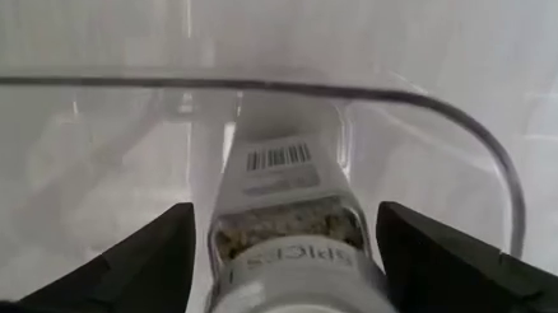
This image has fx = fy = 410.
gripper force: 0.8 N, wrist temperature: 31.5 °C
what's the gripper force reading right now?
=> the gripper force is 0.8 N.
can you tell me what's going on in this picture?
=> a spice jar with a barcode on its label sits between two dark gripper fingers, inside what looks like a clear or pale container with a curved rim.
Between the surface at (456, 180) and the white-lidded spice jar at (287, 264), what's the distance?
=> 14.2 cm.
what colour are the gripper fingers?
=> they're black.
distance camera the surface at (335, 144)
=> 19.4 cm.
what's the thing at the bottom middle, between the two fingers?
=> a spice jar
Please tell me the depth of the surface at (47, 194) as seen from the camera.
=> 19.8 cm.
